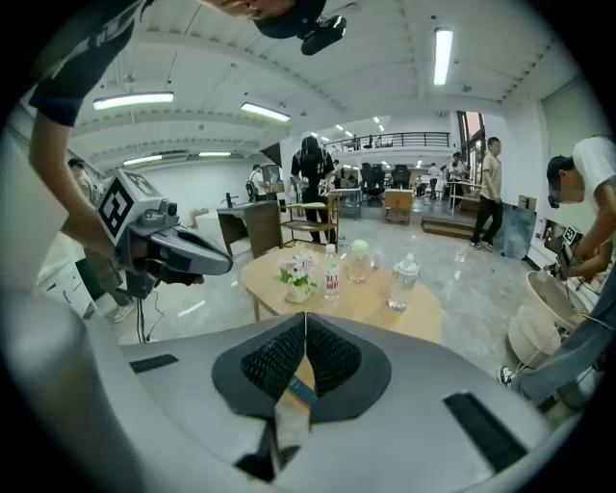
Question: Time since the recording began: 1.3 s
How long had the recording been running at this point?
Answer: The recording had been running for 1.3 seconds.

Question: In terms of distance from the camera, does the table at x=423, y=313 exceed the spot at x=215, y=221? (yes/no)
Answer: no

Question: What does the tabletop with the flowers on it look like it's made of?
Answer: Light-coloured wood

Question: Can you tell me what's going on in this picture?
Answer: A gripper points toward a small wooden table holding bottles and flowers in a bright, open workspace where several people are standing around, one of them holding another gripper-like device.

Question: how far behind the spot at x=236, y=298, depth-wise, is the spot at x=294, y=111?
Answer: approximately 1.41 metres

